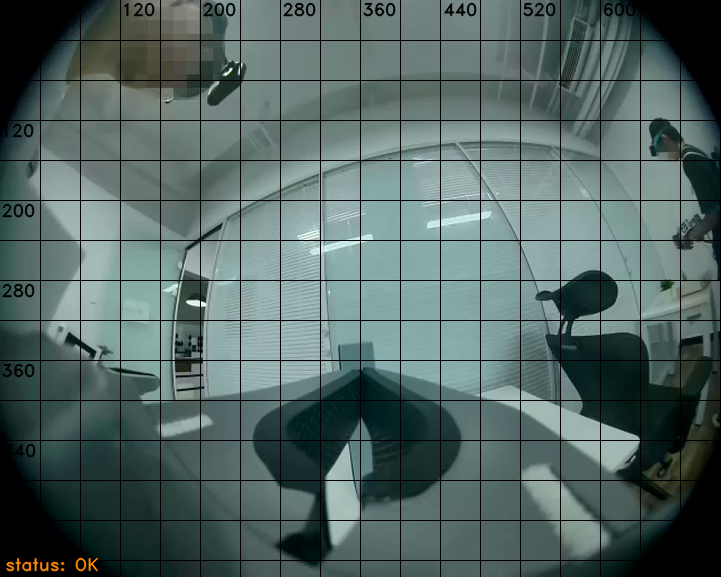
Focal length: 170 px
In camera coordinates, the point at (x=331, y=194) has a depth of 111 cm.
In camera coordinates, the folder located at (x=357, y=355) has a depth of 27 cm.
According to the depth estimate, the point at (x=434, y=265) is 79 cm from the camera.
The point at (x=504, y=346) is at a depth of 61 cm.
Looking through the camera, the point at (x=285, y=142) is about 159 cm away.
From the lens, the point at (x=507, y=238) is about 73 cm away.
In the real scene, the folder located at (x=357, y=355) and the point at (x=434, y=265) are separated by 67 cm, point to point.
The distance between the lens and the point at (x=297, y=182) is 123 cm.
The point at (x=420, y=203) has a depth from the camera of 91 cm.
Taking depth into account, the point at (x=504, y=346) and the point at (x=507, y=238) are 56 cm apart.
